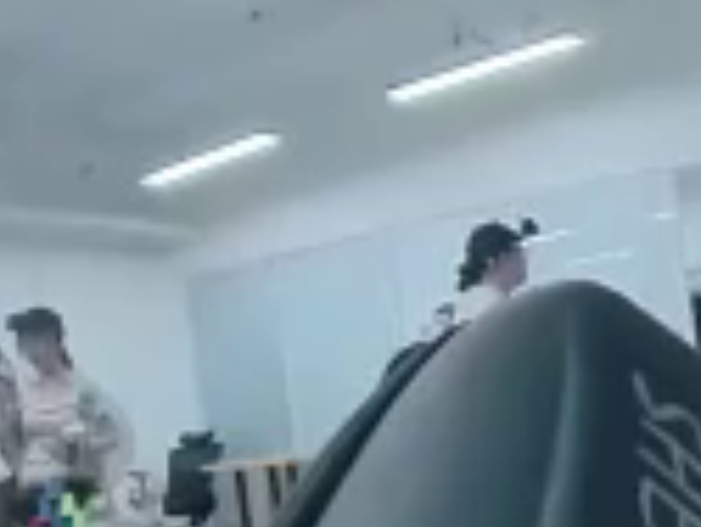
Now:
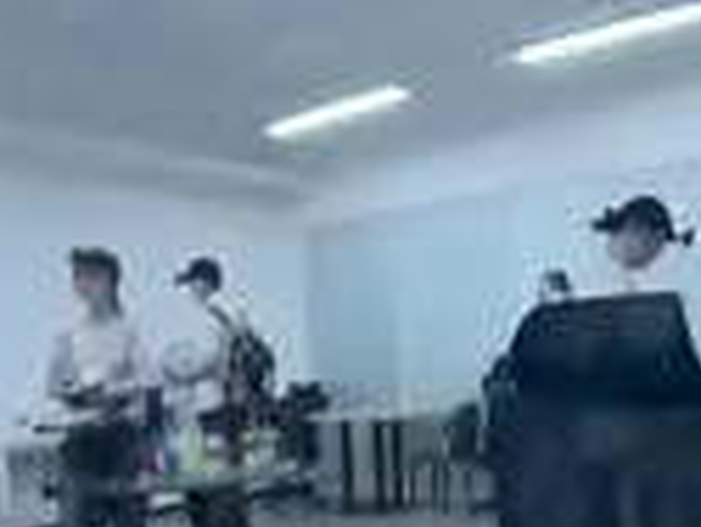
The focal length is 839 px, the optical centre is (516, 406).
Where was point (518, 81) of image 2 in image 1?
[392, 120]
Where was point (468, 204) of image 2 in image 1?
[349, 244]
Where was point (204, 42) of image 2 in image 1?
[73, 97]
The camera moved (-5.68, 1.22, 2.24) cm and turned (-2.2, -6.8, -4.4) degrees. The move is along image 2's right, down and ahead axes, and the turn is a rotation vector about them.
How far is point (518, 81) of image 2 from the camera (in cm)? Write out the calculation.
In image 1: (392, 120)
Lens distortion: too large to triangulate
Estimated depth ~ 542.0 cm
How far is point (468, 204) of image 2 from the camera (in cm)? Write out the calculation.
In image 1: (349, 244)
Lens distortion: small
Without the rotation = (349, 244) rotated by (2.2, 6.8, 4.4) degrees = (464, 205)
Parallax in x = 464 - 468 = -4 px, too small to triangulate
Estimated depth ~ 553.7 cm
